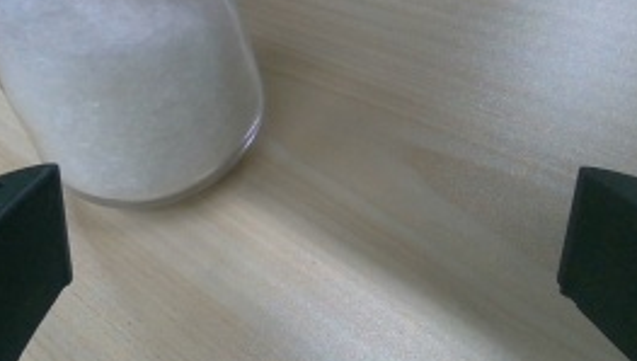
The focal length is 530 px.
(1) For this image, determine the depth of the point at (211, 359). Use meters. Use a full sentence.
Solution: In camera coordinates, the point at (211, 359) has a depth of 0.111 meters.
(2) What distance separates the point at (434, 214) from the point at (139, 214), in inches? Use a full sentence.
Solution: The direct distance between the point at (434, 214) and the point at (139, 214) works out to 2.9 inches.
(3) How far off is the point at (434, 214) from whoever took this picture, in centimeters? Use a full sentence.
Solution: Seen from the camera, the point at (434, 214) lies at a depth of 12.8 centimeters.
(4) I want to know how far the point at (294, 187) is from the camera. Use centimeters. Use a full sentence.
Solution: Measured from the camera, the point at (294, 187) is 13.5 centimeters away.
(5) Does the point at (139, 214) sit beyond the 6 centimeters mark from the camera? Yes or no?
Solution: Yes
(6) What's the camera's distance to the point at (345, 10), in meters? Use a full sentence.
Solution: From the lens, the point at (345, 10) is about 0.178 meters away.
